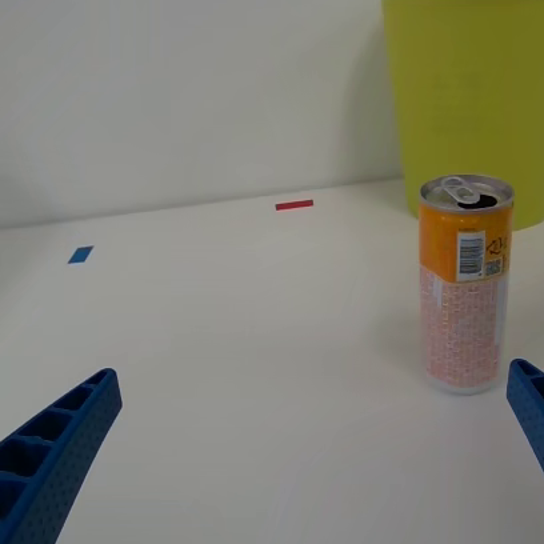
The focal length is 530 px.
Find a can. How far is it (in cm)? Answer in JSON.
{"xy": [464, 283], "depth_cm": 29.5}
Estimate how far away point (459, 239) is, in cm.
28.3
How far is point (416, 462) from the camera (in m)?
0.292
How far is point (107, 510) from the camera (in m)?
0.283
